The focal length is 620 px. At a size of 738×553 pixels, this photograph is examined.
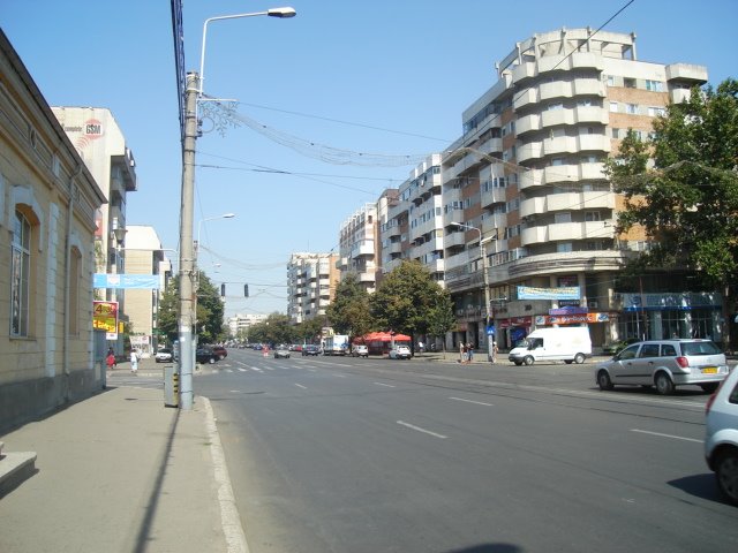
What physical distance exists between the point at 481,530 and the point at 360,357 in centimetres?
6907

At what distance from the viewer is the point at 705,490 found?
693cm

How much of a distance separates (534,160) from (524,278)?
10738mm

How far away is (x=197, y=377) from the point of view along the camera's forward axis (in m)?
35.8

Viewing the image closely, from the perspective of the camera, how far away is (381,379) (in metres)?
28.6

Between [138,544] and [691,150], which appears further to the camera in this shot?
[691,150]

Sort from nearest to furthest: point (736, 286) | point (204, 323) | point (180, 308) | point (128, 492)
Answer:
point (128, 492) < point (180, 308) < point (736, 286) < point (204, 323)

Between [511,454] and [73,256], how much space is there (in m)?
14.9

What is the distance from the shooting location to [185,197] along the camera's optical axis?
16547 millimetres

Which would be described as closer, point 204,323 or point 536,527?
point 536,527

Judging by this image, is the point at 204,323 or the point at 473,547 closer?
the point at 473,547

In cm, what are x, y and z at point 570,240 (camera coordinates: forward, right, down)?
(5391, 1759, -317)

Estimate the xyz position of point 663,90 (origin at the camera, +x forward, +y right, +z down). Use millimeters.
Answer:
(58812, 28093, -17757)

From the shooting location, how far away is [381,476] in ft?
26.9

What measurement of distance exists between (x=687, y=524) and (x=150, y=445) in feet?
26.9

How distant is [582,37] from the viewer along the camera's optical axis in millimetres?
57375

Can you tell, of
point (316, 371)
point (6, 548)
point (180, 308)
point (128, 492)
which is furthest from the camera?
point (316, 371)

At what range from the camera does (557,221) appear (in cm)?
5475

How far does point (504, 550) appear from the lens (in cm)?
520

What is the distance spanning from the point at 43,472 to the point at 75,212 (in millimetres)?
11900

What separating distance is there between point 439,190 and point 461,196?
626 cm

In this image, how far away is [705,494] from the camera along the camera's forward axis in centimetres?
674

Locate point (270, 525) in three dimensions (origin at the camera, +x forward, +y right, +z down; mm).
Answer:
(6180, -988, 2501)
